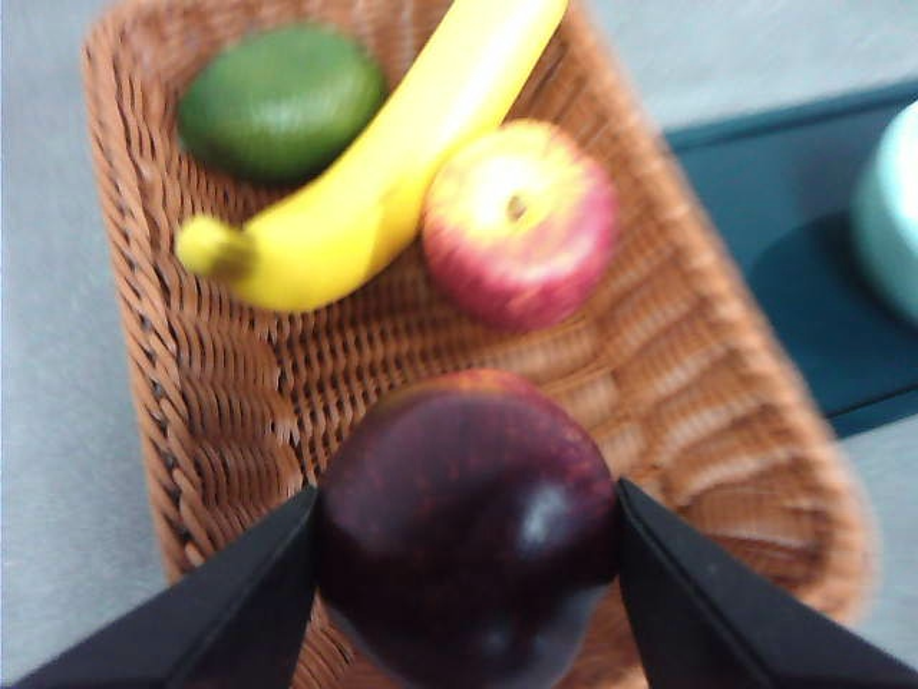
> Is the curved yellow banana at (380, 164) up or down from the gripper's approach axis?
up
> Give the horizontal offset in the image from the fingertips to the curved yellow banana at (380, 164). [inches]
1.3 in to the left
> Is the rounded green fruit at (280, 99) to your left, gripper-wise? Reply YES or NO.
YES
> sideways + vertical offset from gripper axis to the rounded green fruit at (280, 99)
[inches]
2.8 in to the left and 2.8 in up
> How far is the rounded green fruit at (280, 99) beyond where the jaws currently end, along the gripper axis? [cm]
15.2 cm
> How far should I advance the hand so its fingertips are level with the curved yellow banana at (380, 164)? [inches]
5.5 in
